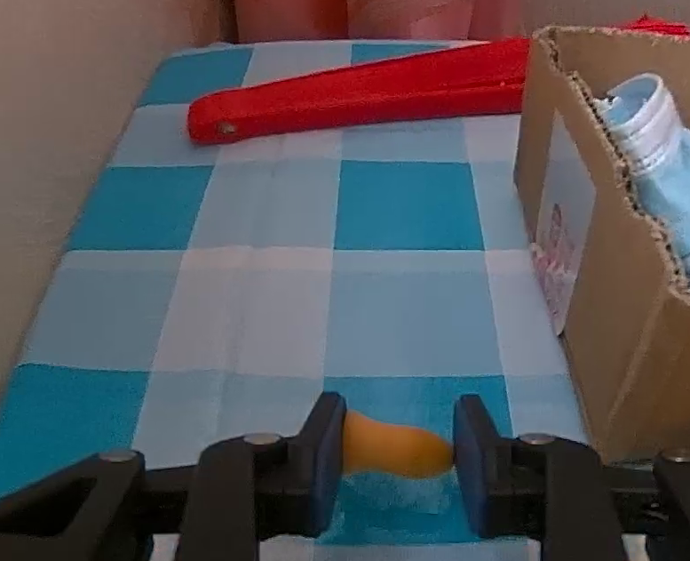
<question>Check the photo: how much farther is the surface at (336, 17) than the surface at (362, 450) in cm? A rough figure will do. Return JSON.</question>
<answer>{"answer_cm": 34}</answer>
<question>Estimate the distance that separates the surface at (213, 535) and the surface at (362, 450). Give it in cm. A rough figure will do. Return JSON.</question>
<answer>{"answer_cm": 7}</answer>
<question>Give an estimate of the distance between the surface at (233, 221) and the surface at (451, 81). Give it in cm. A rough figure will do. Return JSON.</question>
<answer>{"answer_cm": 13}</answer>
<question>Which is at less depth: the surface at (233, 221) or the surface at (213, 535)? Return JSON.</question>
<answer>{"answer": "surface at (213, 535)"}</answer>
<question>I'm trying to tell which is farther from the camera, the surface at (451, 81) or the surface at (1, 547). Return JSON.</question>
<answer>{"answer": "surface at (451, 81)"}</answer>
<question>How far into the scene is the surface at (448, 220), counting from the camera in cm? A rough figure will do. Return JSON.</question>
<answer>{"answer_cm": 25}</answer>
<question>Please compute the straight-line distance between the surface at (1, 547) and the surface at (448, 220). Give it in cm. A rough figure will do. Return JSON.</question>
<answer>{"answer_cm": 21}</answer>
